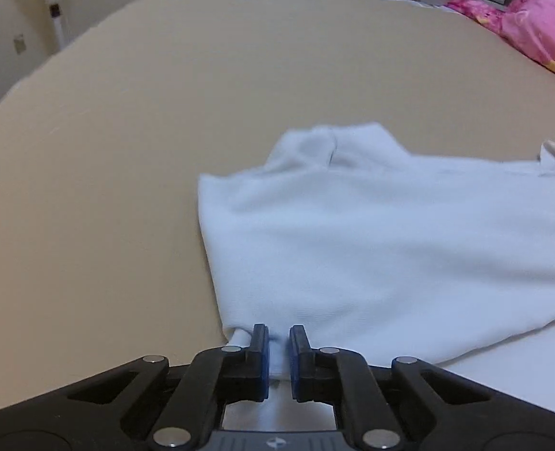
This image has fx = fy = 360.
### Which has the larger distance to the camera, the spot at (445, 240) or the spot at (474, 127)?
the spot at (474, 127)

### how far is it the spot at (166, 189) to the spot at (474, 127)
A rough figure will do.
351 mm

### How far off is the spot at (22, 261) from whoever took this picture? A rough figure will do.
214 mm

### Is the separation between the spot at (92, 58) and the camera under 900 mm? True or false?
true

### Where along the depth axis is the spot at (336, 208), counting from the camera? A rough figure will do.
225 mm

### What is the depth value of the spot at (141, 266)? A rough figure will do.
216 mm

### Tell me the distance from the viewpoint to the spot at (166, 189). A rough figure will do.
267 mm

